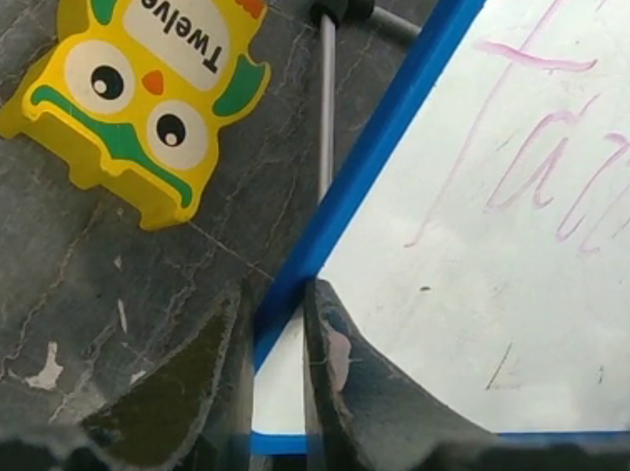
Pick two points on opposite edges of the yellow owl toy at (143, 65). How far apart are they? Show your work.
Physical size ≈ 5.1 cm
Endpoints: (57, 16), (239, 120)
Size in pixels = √((239 - 57)² + (120 - 16)²) = 210 px
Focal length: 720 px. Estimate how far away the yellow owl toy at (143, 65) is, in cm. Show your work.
Distance from the camera = focal length · physical size / size in pixels = 720 · 5.1 / 210 = 17.5 cm
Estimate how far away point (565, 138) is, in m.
0.155
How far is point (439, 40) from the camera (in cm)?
12.4
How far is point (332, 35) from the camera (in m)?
0.236
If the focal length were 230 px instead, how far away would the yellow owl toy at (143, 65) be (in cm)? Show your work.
Distance from the camera = focal length · physical size / size in pixels = 230 · 5.1 / 210 = 5.6 cm
